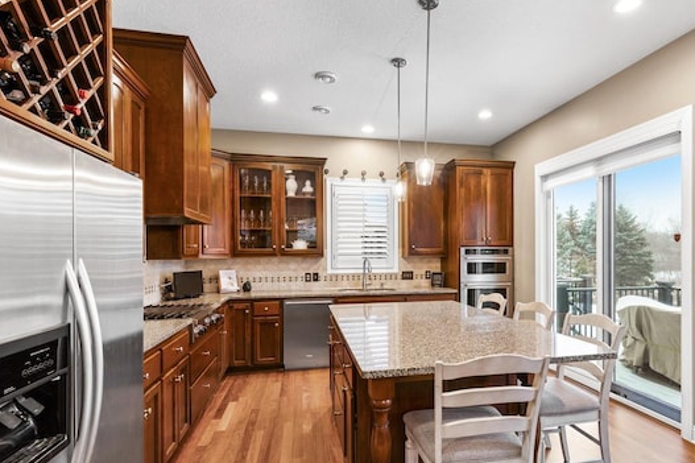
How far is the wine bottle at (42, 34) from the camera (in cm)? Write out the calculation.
Edge pixels: (30, 31), (58, 34)
Physical size ≈ 8.0 cm
Size in the image = √((58 - 30)² + (34 - 31)²) = 28 px
Focal length ≈ 390 px
Depth = focal length · physical size / size in the image = 390 · 8.0 / 28 = 111.4 cm
